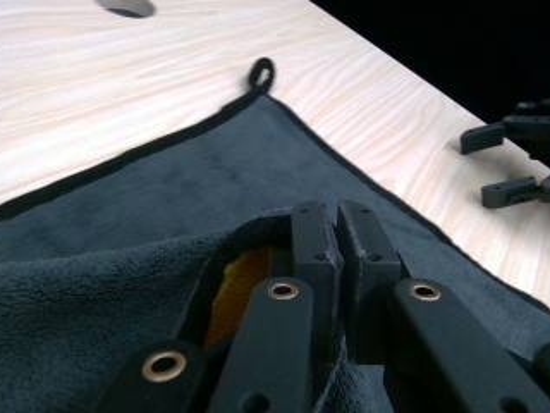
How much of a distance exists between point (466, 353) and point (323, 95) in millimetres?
325

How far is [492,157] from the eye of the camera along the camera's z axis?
37.7cm

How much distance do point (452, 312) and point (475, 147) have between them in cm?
34.5

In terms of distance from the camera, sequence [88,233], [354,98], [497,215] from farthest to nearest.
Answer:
1. [354,98]
2. [497,215]
3. [88,233]

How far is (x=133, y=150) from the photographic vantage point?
233 mm

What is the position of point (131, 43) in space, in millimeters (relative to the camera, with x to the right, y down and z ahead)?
(-115, -131, 307)

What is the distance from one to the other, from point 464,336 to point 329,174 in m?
0.221

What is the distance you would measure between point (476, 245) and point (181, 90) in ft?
0.841

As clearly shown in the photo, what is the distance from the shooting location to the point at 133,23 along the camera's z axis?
1.072 ft

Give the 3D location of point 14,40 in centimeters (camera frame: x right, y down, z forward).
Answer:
(-17.8, -11.4, 26.6)

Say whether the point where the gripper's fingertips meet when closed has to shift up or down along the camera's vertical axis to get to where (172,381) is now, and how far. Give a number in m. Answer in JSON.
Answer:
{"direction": "down", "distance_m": 0.017}

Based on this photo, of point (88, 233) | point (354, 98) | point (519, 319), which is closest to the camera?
point (88, 233)

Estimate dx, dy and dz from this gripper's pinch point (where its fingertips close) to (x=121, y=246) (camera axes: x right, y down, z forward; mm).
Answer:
(-92, 12, 76)

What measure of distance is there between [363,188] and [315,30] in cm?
25.6

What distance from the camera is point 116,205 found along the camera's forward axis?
20.3 cm

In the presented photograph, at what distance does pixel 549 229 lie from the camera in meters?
0.323

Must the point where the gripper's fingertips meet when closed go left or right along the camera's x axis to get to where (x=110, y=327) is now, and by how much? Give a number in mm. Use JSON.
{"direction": "left", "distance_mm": 82}

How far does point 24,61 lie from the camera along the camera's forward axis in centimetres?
25.6

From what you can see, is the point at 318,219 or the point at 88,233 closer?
the point at 318,219

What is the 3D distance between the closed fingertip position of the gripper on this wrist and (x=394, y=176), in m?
0.211

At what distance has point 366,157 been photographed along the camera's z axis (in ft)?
1.014

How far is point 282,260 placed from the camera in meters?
0.092

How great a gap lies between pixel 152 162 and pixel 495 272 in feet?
0.825

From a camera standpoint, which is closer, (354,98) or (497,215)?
(497,215)

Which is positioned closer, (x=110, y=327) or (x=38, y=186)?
(x=110, y=327)

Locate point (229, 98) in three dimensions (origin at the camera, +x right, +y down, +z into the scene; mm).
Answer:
(-36, -86, 300)

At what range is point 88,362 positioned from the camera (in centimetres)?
14.2
